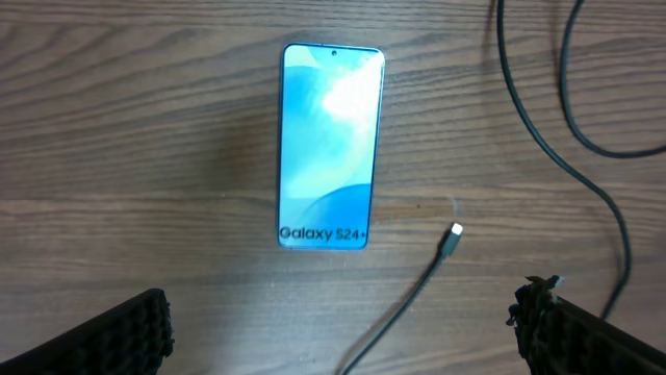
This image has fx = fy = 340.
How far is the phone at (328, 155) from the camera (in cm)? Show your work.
True size ≈ 15.6 cm
Endpoints: (324, 248), (334, 46)
Size in pixels = √((334 - 324)² + (248 - 46)²) = 202 px
Depth = focal length × true size / size in pixels = 340 × 15.6 / 202 = 26.3 cm
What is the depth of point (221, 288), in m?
0.288
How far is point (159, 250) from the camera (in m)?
0.275
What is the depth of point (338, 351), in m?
0.315
